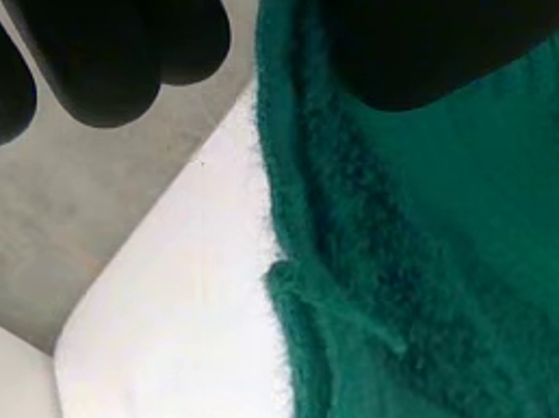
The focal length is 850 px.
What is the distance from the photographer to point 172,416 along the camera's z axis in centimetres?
53.4

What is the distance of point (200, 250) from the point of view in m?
0.632

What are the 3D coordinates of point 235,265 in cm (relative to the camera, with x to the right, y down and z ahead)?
(-3.1, 3.7, 58.5)

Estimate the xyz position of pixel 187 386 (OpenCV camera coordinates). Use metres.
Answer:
(-0.059, 0.110, 0.541)

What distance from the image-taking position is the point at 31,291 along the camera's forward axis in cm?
72.9

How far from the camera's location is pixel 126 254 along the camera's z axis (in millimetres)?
719

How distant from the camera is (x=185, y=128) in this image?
2.375 ft

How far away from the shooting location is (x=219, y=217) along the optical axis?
63.8cm

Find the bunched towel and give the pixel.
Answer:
(482, 323)

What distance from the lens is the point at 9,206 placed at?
27.45 inches

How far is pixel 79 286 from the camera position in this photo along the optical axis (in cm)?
73.9

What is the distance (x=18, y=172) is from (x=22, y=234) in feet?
0.183
